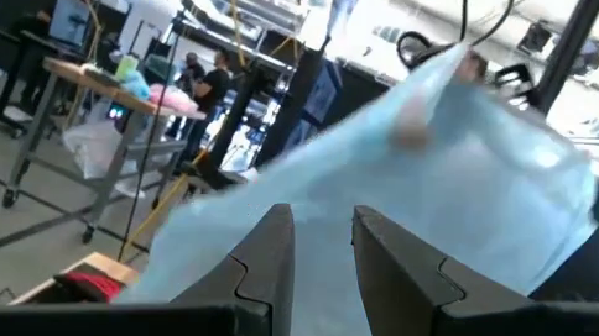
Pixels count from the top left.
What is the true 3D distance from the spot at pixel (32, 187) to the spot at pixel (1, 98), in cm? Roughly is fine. 145 centimetres
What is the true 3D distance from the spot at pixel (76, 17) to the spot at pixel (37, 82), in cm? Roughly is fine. 78 centimetres
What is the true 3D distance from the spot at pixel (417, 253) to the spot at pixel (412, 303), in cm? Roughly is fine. 1 centimetre
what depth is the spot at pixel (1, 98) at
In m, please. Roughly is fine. 3.85 metres
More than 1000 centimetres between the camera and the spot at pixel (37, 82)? No
